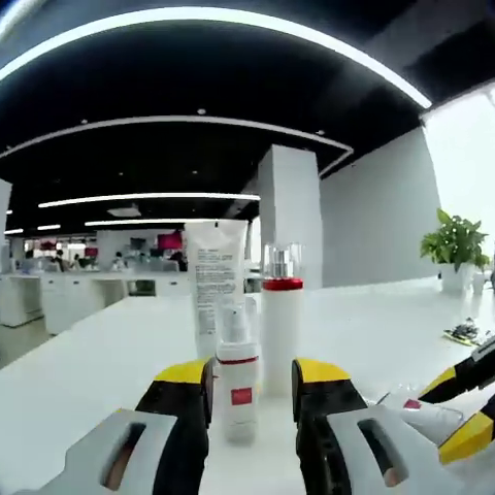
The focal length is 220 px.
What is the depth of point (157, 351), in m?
0.33
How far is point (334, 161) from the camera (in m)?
3.34
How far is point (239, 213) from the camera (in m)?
5.39
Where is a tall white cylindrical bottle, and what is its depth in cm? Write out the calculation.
Pixel: (283, 299)
Opposite edges: (262, 319), (300, 321)
Apparent size = sqrt((300 - 262)^2 + (321 - 319)^2) = 38 px
Actual size: about 3.9 cm
Distance = focal length * actual size / apparent size = 220 * 3.9 / 38 = 22.6 cm
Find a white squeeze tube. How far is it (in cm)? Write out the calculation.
Pixel: (213, 242)
Opposite edges: (192, 288), (242, 288)
Apparent size = 242 - 192 = 50 px
Actual size: about 4.8 cm
Distance = focal length * actual size / apparent size = 220 * 4.8 / 50 = 21.1 cm
